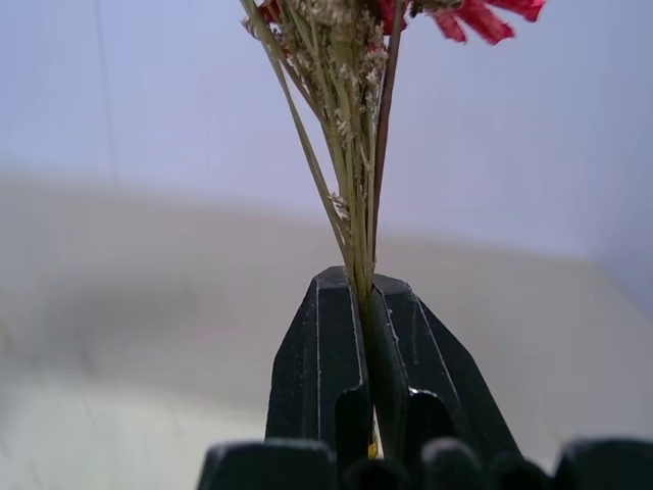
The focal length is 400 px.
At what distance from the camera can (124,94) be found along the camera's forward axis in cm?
60.7

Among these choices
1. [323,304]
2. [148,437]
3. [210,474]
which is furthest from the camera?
[148,437]

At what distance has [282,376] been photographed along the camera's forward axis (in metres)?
0.06

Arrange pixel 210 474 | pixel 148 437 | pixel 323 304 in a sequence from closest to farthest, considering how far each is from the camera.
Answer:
pixel 210 474 → pixel 323 304 → pixel 148 437

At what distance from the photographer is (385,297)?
0.08 meters

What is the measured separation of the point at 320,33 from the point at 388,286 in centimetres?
5.3

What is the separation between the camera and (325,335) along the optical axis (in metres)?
0.07

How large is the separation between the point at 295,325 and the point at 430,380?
0.03m

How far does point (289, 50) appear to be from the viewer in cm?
8.7

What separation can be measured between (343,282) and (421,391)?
0.03m

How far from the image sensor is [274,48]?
9.1 cm

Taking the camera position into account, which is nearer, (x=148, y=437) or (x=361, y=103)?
(x=361, y=103)

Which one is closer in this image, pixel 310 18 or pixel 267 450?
pixel 267 450

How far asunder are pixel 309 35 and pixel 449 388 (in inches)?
2.89

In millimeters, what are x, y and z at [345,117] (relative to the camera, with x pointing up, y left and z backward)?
(26, -5, -81)

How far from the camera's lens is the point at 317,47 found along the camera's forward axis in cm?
8.1

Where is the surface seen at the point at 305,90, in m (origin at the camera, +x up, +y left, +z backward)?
(0.033, 0.003, -0.086)

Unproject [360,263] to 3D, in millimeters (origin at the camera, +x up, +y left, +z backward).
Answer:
(-4, -8, -82)

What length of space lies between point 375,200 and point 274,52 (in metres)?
0.04

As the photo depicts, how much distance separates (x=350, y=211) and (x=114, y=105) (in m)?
0.66

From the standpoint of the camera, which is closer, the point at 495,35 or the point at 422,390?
the point at 422,390

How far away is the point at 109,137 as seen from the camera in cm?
63.5

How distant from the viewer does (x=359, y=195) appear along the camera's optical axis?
81 millimetres
